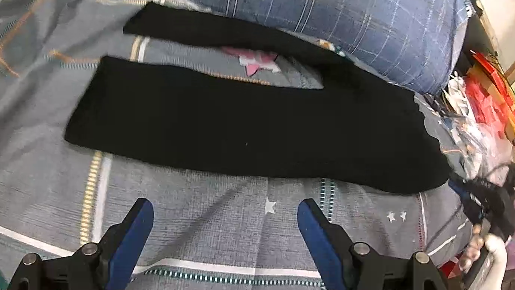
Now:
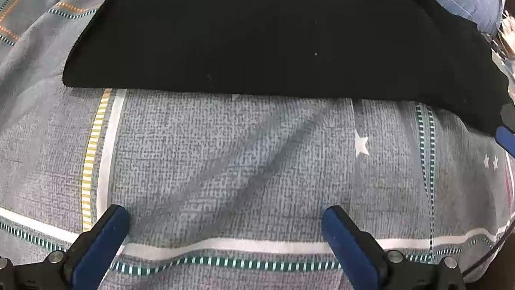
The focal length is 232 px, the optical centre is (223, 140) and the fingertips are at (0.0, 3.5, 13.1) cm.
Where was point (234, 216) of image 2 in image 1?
[181, 246]
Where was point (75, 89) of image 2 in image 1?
[72, 145]
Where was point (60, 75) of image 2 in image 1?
[60, 129]
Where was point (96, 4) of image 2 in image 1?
[85, 58]
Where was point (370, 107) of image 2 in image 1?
[281, 182]
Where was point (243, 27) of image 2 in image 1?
[200, 117]
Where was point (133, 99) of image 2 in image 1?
[118, 162]
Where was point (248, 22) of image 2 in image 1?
[205, 114]
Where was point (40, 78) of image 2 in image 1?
[37, 120]
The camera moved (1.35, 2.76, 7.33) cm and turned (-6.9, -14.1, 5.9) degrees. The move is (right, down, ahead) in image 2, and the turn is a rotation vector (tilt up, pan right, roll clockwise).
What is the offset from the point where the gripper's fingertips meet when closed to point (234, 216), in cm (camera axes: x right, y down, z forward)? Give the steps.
Same point in image 1: (181, 246)
Lens distortion: too large to triangulate
Estimated depth ≈ 11.3 cm
Right of the camera = (x − centre x) × depth / focal length = (234 − 223) × 11.3 / 232 = 0.5 cm
Down from the camera = (y − centre y) × depth / focal length = (216 − 140) × 11.3 / 232 = 3.7 cm
Offset = (right, down, depth) − fingertips = (0.5, 3.7, 11.3) − (0.0, 3.5, 13.1) = (0.5, 0.2, -1.8) cm
Would the fingertips close on that exact spot? yes
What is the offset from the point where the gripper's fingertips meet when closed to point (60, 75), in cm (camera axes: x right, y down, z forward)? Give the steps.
Same point in image 1: (60, 129)
Lens distortion: large, but it has little effect on this depth
Without the rotation = (60, 129) rotated by (6.9, 14.1, -5.9) degrees = (131, 116)
Shift in x = 131 − 60 = 71 px
Pixels from centre = 131 − 223 = -92 px
Depth = (focal length × move right − pixels from centre × move ahead) / shift = (232 × 1.35 − (-92) × 7.33) / 71 = (313.2 − (-674.36)) / 71 = 987.56 / 71 = 13.9 cm
Right of the camera ≈ -12.4 cm
Down from the camera ≈ -4.9 cm
Offset = (right, down, depth) − fingertips = (-12.4, -4.9, 13.9) − (0.0, 3.5, 13.1) = (-12.4, -8.4, 0.8) cm
Would the fingertips close on that exact spot? no
